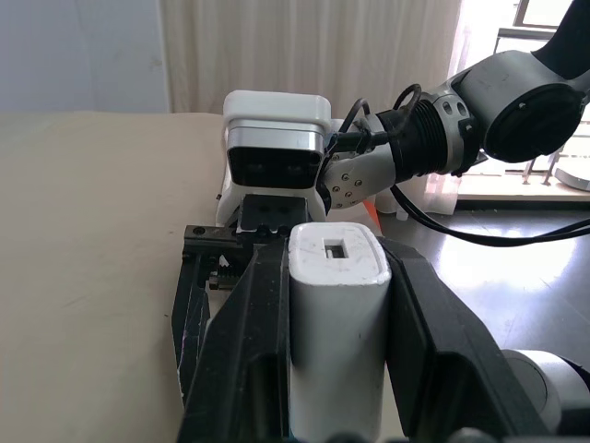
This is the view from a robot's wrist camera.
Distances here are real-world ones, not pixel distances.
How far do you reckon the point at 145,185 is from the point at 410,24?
Around 1.440m, point to point.
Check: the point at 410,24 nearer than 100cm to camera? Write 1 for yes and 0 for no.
0
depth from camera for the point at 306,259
Roughly 0.082m.
